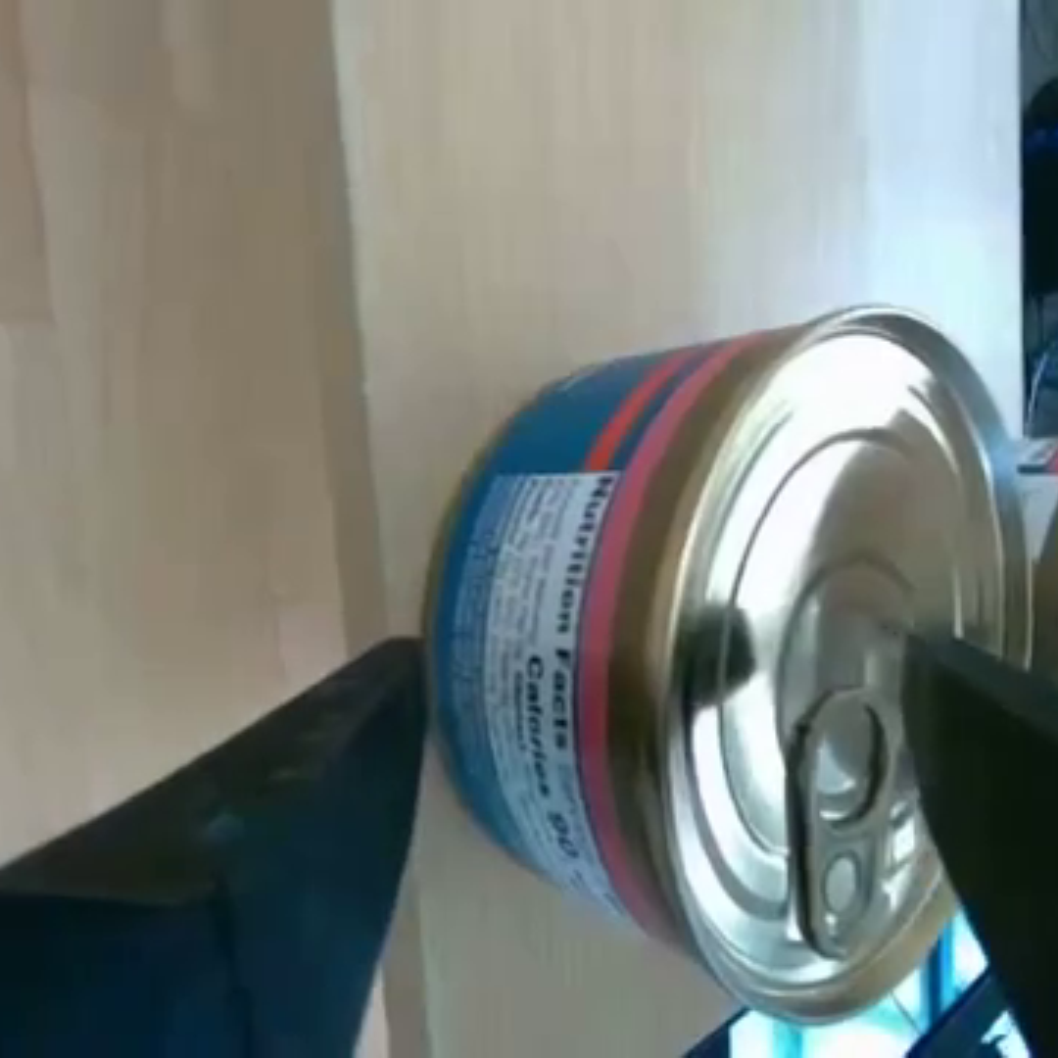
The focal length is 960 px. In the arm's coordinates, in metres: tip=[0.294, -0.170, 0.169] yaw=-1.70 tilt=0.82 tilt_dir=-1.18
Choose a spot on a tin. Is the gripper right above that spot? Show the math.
Tin: pixel (724, 648)
Spot straight below the gripper: (648, 693)
Error right in the image: about -0.003 m
Error up in the image: about 0.007 m
Image right, in the arm's axes = (cos(yaw), sin(yaw)) = (cos(-1.70), sin(-1.70)) = (-0.129, -0.992)
Image up, in the arm's axes = (-sin(yaw), cos(yaw)) = (0.992, -0.129)
Move = error right * image right + error up * image up = -0.003 * (-0.129, -0.992) + 0.007 * (0.992, -0.129) = (0.007, 0.002) m
Target = tip + move = (0.294, -0.170) + (0.007, 0.002) = (0.301, -0.168) m
Length of the move = sqrt(0.007^2 + 0.002^2) = 0.007 m
Lined up (within 0.02 m)? 0.007 < 0.02, so yes
